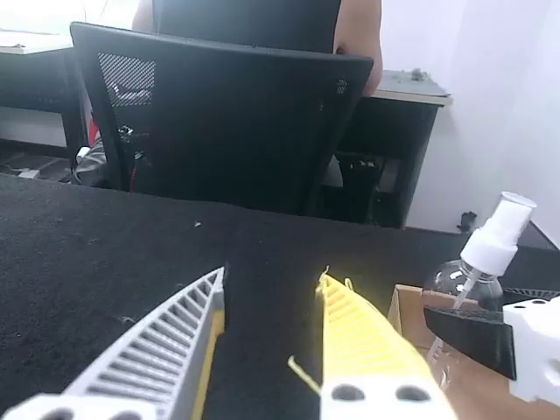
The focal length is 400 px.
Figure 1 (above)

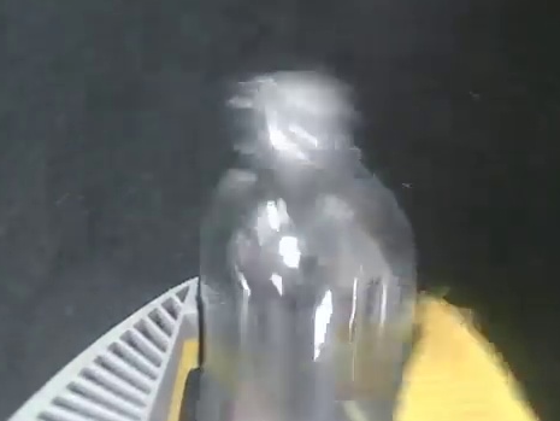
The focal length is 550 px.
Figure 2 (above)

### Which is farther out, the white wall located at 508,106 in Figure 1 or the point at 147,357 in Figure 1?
The white wall located at 508,106 in Figure 1.

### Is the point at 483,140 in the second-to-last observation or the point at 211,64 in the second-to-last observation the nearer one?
The point at 211,64 in the second-to-last observation.

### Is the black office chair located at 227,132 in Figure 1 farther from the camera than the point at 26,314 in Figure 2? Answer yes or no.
Yes.

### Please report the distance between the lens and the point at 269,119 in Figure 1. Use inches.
25.7in.

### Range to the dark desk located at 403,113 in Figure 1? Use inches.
58.4in.

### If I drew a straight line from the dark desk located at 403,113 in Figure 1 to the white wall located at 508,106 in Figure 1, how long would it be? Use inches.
14.9in.

